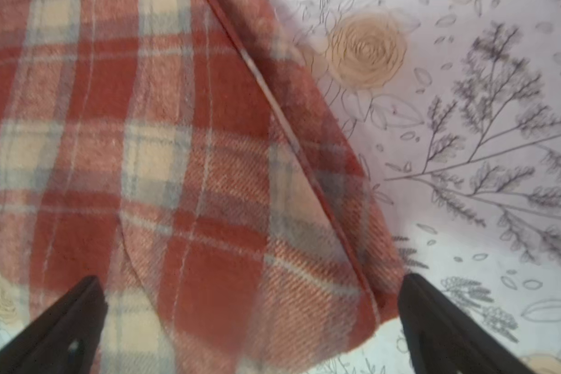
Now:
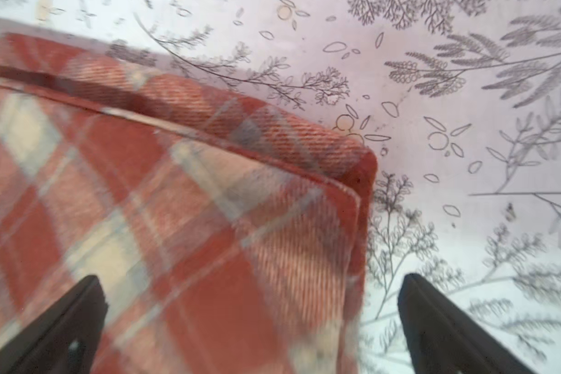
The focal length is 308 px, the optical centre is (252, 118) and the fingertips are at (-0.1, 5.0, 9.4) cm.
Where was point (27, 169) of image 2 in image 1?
[142, 24]
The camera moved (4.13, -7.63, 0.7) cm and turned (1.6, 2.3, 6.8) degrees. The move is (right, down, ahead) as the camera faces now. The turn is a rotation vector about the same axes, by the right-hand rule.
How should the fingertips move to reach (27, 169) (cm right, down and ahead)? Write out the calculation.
Same point in image 1: (142, 24)
Lens distortion: small
Without the rotation = (142, 24) rotated by (-1.6, -2.3, -6.8) degrees = (119, 46)
Shift in y = 46 - 169 = -123 px
Pixels from centre = 46 - 118 = -72 px
Depth = (focal length × move down - pixels from centre × move ahead) / shift = (308 × (-7.63) - (-72) × 0.7) / (-123) = (-2350.04 - (-50.4)) / (-123) = -2299.64 / (-123) = 18.7 cm
Right of the camera ≈ -13.7 cm
Down from the camera ≈ 2.9 cm
From the fingertips = (right, down, depth) - fingertips = (-13.7, 2.9, 18.7) - (-0.1, 5.0, 9.4) = (-13.6, -2.1, 9.3) cm
Is that point where the fingertips would close? no
